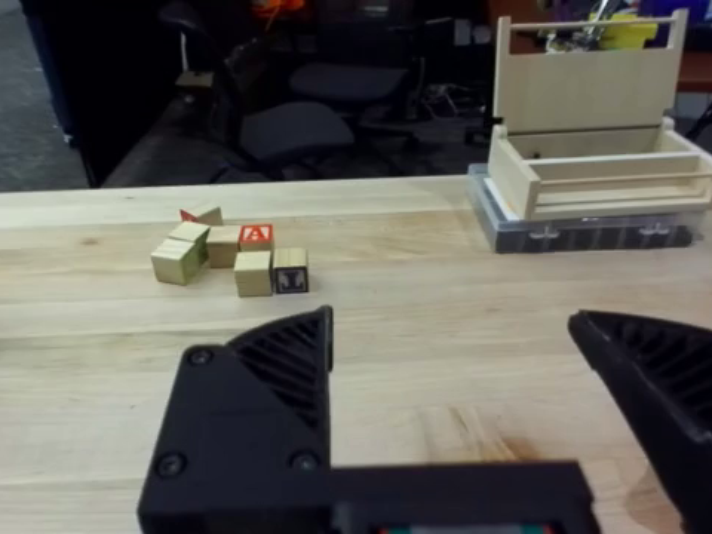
Question: camera to the surface at (45, 116) distance pls
Options: 263.0 centimeters | 141.6 centimeters
Answer: 263.0 centimeters

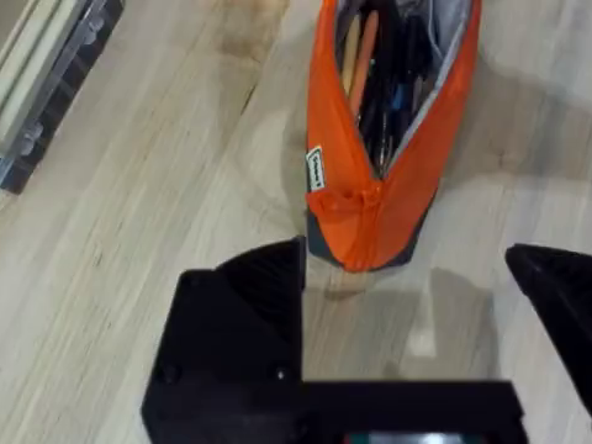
Question: camera to the surface at (556, 230) distance pls
Options: 54.2 centimeters | 85.9 centimeters | 34.2 centimeters
Answer: 34.2 centimeters

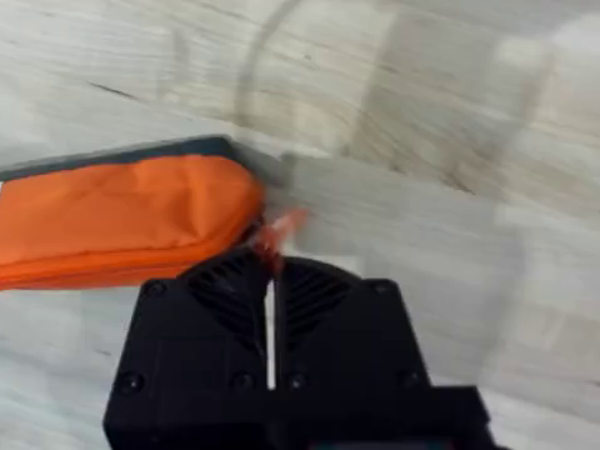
Question: camera to the surface at (211, 233) distance pls
Options: 23.5 centimeters | 76.0 centimeters | 42.3 centimeters | 136.5 centimeters
Answer: 23.5 centimeters

